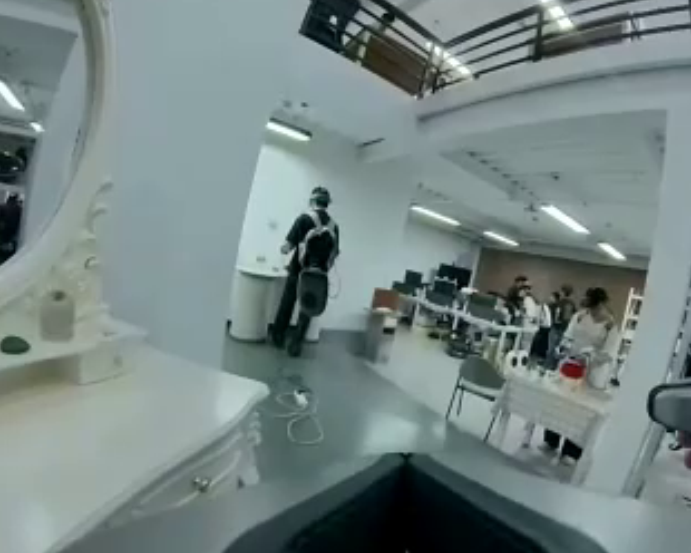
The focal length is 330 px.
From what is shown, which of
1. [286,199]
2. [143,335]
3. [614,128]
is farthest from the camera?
[286,199]

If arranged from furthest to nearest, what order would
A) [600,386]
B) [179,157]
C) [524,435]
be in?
[524,435]
[600,386]
[179,157]

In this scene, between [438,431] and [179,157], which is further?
[438,431]

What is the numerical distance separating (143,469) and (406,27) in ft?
14.287

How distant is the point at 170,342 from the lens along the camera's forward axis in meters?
0.991

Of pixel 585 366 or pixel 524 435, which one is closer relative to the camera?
pixel 585 366

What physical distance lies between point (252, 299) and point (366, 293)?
5.848ft

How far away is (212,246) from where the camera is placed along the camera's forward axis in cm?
109.5

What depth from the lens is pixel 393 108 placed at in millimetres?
3181

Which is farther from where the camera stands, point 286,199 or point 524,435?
point 286,199

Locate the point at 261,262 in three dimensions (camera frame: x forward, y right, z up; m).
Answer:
(4.112, -1.014, 0.175)

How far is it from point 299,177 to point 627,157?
367.9cm

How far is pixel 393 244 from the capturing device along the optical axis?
498.1 centimetres

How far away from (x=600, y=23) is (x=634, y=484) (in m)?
3.311

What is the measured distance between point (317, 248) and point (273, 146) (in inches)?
63.18

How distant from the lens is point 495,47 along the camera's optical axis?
2.774 m

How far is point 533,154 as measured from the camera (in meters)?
3.194

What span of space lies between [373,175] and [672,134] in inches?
145.82

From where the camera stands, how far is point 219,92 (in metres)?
0.964

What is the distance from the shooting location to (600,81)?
163.1cm

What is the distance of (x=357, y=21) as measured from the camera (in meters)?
2.838

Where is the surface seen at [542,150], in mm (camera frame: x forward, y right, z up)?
(3019, 2025, 1362)

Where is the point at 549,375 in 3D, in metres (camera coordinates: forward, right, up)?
(2.354, 1.645, -0.827)
